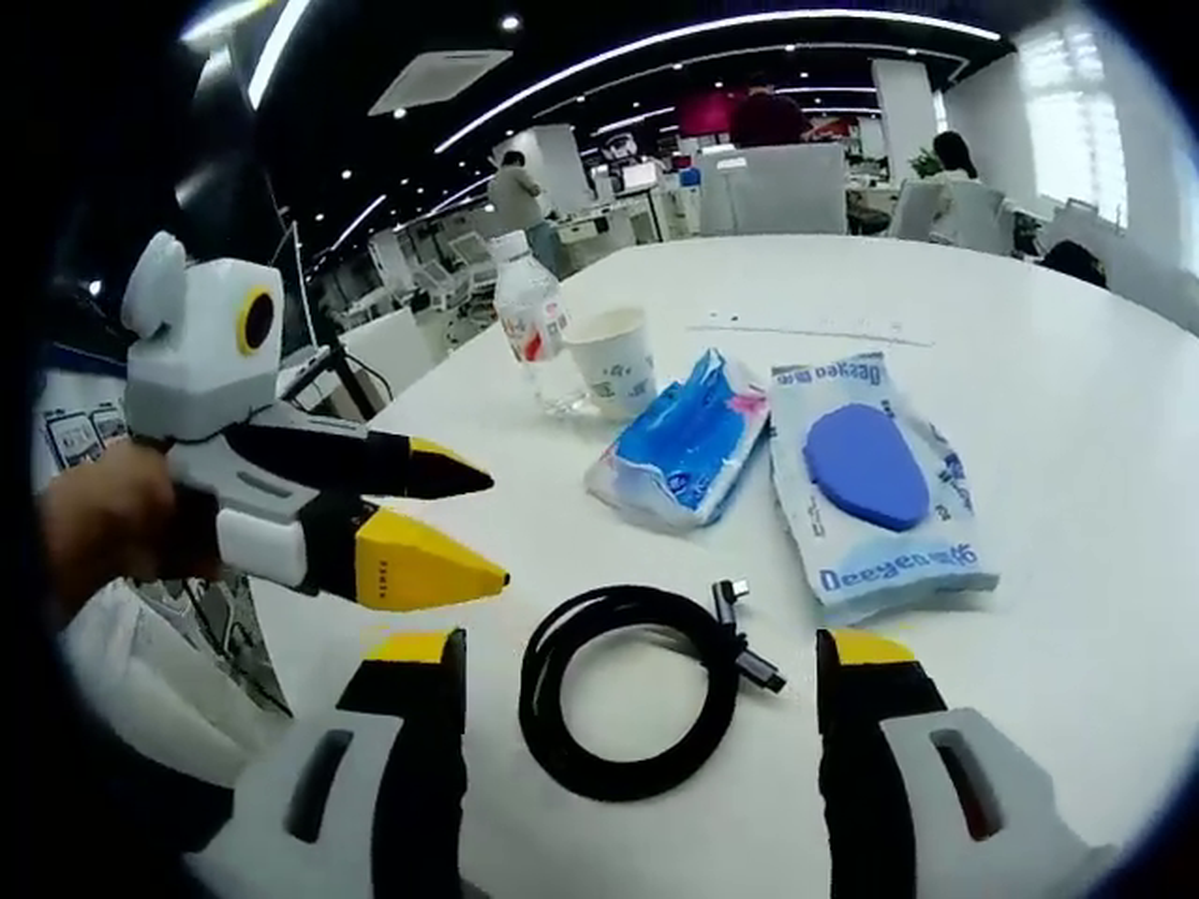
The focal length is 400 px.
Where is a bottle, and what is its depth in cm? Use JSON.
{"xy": [531, 309], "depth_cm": 32.3}
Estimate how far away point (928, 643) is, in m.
0.149
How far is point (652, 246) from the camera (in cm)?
101.9
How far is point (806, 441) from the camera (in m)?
0.262
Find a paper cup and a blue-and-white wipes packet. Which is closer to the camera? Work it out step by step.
Paper cup: pixel (609, 347), depth ≈ 30.0 cm
Blue-and-white wipes packet: pixel (868, 570), depth ≈ 17.9 cm
Comparison: 17.9 < 30.0
Closer: blue-and-white wipes packet
